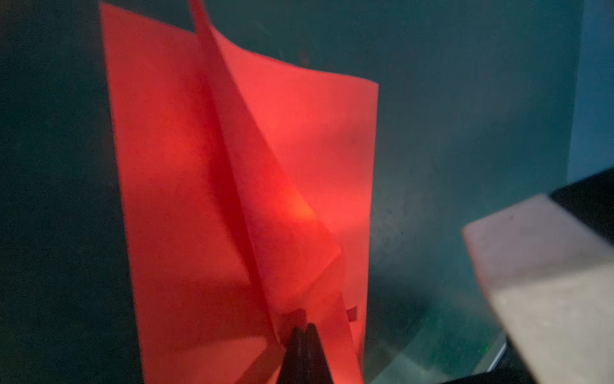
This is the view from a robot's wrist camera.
I'm wondering how far the point at column 543, row 285 is from the point at column 543, row 154. -> The real-world distance between the point at column 543, row 154 and the point at column 543, row 285 is approximately 12.3 inches.
Checking: how far is the point at column 463, row 66 from my camera right now? -> From the viewpoint of this photo, the point at column 463, row 66 is 5.5 inches away.
Do you think the point at column 429, row 359 or the point at column 340, row 228 is closer to the camera? -> Comparing the point at column 429, row 359 with the point at column 340, row 228, the nearer to the camera is the point at column 340, row 228.
